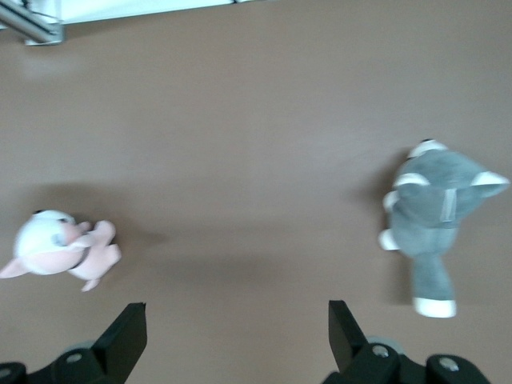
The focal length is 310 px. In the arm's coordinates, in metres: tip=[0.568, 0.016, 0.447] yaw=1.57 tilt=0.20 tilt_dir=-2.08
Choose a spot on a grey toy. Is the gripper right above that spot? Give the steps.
Grey toy: pixel (440, 186)
Spot straight below the gripper: (290, 218)
Offset right in the picture ≈ 0.214 m
Offset up in the picture ≈ 0.062 m
Picture right, in the arm's axes = (cos(yaw), sin(yaw)) = (cos(1.57), sin(1.57)) = (0.001, 1.000)
Picture up, in the arm's axes = (-sin(yaw), cos(yaw)) = (-1.000, 0.001)
Move = offset right × picture right + offset up × picture up = 0.214 × (0.001, 1.000) + 0.062 × (-1.000, 0.001) = (-0.062, 0.214) m
New position = tip + move = (0.568, 0.016) + (-0.062, 0.214) = (0.506, 0.230) m
Distance to move = √((-0.062)² + 0.214²) = 0.223 m
Lined up (within 0.02 m)? 0.223 ≥ 0.02, so no
